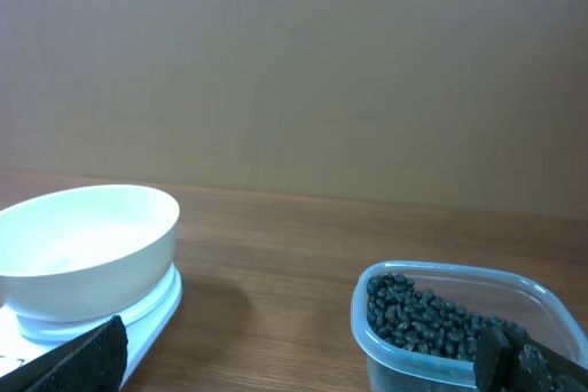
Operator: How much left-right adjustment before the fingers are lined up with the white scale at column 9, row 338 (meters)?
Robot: Something like 0.249 m left.
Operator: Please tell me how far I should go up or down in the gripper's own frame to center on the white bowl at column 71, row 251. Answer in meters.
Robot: Shift 0.131 m down.
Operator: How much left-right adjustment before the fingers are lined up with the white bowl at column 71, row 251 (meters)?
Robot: Something like 0.246 m left.
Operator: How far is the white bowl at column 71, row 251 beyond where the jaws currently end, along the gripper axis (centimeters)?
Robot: Something like 25.4 cm.
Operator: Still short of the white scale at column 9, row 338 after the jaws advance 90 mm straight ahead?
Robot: yes
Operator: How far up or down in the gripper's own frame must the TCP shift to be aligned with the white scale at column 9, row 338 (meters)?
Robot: Shift 0.157 m down.
